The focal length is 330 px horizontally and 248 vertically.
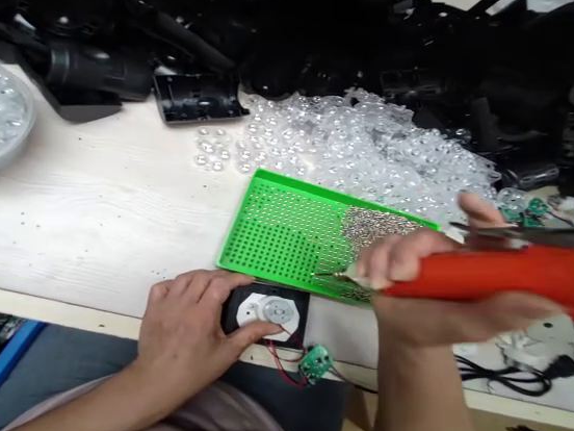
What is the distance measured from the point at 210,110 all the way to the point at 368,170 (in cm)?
22.9

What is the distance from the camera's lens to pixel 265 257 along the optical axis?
0.377 m

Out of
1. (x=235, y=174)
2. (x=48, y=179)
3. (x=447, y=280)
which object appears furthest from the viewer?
(x=235, y=174)

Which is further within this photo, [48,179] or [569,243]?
[48,179]

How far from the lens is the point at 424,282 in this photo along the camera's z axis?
0.218 meters

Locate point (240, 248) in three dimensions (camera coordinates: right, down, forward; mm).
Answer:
(-52, 45, 368)

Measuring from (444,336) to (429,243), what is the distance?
65 millimetres

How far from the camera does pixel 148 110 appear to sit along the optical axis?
374 millimetres

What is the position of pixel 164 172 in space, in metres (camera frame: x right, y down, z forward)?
(-0.143, -0.066, 0.365)

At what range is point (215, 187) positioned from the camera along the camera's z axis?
1.267 ft

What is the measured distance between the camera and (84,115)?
0.323 m

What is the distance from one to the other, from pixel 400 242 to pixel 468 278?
0.045 meters

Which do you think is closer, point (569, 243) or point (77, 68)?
point (569, 243)

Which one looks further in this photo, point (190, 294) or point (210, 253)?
point (210, 253)

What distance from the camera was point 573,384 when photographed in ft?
1.663

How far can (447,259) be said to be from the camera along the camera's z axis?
216 mm

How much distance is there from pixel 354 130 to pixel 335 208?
0.131m

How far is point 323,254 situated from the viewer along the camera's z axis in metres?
0.401

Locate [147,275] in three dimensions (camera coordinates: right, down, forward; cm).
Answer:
(-14.2, 7.9, 33.5)

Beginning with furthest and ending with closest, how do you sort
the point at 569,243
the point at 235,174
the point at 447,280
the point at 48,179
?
the point at 235,174 → the point at 48,179 → the point at 447,280 → the point at 569,243

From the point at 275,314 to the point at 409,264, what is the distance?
0.488 ft

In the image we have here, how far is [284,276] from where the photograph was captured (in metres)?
0.380

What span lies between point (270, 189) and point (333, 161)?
10.1 centimetres
